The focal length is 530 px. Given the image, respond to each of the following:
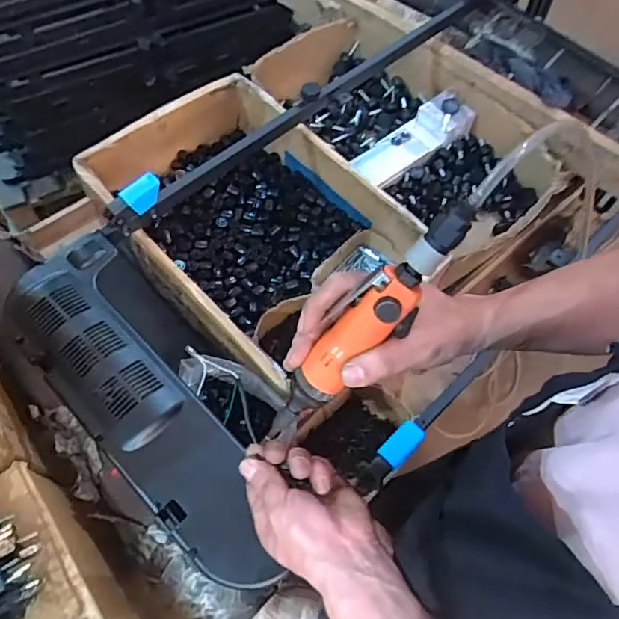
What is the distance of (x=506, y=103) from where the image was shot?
3.253ft

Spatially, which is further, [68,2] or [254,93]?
[68,2]

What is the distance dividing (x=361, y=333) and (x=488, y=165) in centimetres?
77.1

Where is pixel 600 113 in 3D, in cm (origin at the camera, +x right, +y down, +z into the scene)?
(51.6, -34.8, 94.6)

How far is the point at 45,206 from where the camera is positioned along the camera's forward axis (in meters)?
1.77

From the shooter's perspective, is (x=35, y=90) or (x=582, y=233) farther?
(x=35, y=90)

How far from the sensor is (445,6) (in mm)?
1046

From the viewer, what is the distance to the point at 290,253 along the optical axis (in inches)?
37.79

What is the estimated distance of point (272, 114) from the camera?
985mm

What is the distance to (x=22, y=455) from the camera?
1.898 ft

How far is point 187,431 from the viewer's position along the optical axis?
1.930 ft

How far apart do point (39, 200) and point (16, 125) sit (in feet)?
0.77

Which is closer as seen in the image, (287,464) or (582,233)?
(287,464)

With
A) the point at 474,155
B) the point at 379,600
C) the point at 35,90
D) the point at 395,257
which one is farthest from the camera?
the point at 35,90

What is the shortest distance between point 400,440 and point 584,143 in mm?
690

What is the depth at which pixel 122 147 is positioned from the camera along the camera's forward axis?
0.86 m

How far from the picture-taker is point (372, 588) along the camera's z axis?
42.2 centimetres

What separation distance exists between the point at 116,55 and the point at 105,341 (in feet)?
3.98

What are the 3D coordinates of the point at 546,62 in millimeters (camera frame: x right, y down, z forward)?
(437, -457, 987)

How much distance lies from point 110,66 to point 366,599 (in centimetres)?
158.8

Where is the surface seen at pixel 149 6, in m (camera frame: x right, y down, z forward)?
(-0.447, -0.850, 1.497)

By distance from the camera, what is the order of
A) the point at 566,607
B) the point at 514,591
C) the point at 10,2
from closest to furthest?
the point at 566,607
the point at 514,591
the point at 10,2

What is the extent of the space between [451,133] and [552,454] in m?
0.79
